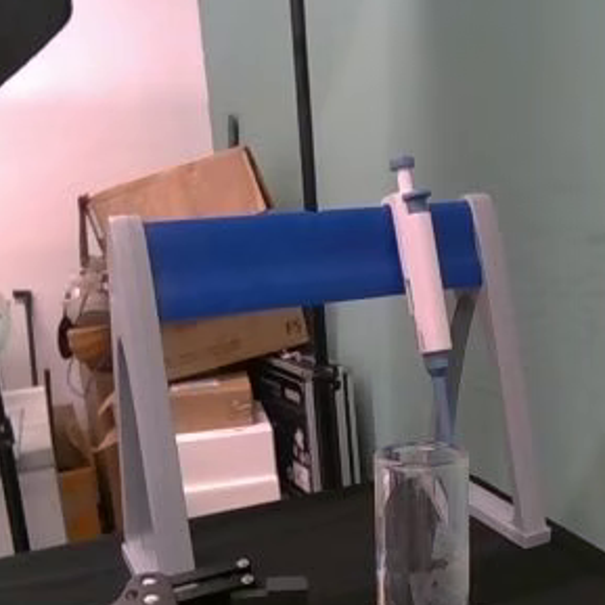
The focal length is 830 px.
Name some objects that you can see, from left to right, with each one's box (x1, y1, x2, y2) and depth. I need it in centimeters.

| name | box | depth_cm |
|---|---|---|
| cardboard box | [59, 465, 103, 542] | 202.1 |
| cardboard box | [88, 147, 308, 381] | 175.0 |
| cardboard box | [170, 371, 253, 433] | 178.2 |
| white box | [176, 406, 281, 517] | 172.4 |

